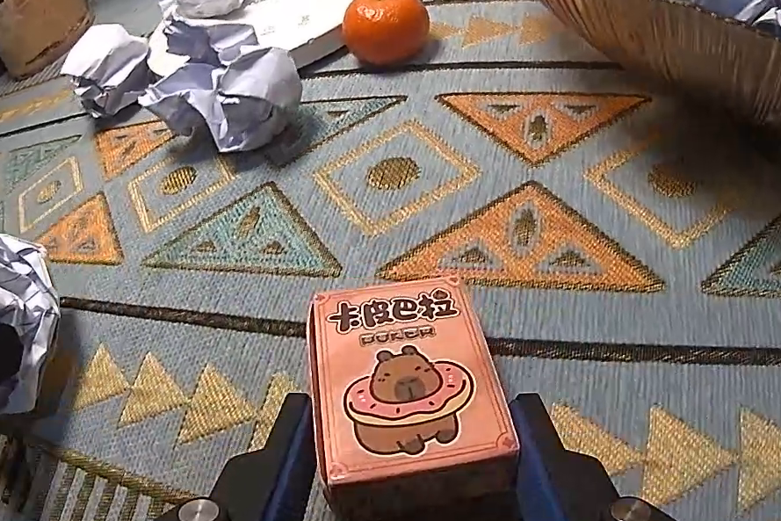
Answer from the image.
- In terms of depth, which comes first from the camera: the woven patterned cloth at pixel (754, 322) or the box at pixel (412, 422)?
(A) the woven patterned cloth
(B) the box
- B
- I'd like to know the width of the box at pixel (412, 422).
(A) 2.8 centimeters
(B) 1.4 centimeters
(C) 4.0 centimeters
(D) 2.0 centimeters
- C
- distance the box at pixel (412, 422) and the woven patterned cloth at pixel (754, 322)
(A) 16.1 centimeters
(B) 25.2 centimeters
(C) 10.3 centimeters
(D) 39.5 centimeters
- C
